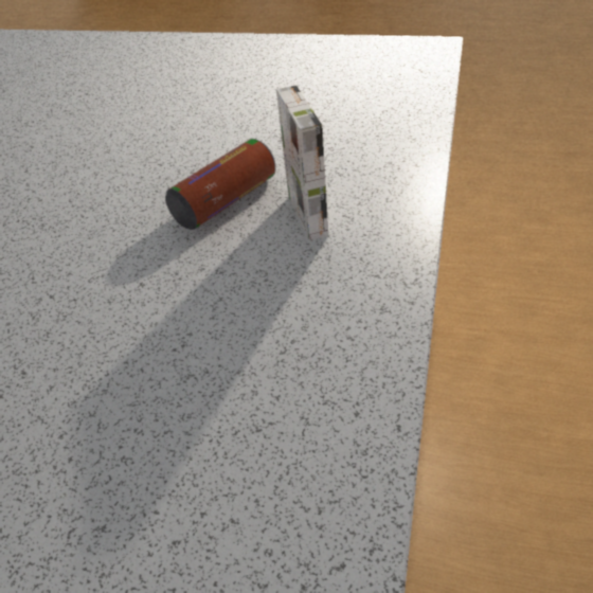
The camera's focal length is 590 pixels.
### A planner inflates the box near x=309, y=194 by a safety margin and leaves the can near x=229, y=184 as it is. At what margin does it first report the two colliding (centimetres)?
About 3 cm.

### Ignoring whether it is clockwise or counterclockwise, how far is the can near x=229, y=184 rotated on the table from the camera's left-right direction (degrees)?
About 46°.

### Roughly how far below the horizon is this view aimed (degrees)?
About 46°.

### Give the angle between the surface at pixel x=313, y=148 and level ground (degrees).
About 90°.

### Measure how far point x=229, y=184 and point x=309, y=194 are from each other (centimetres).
About 11 cm.

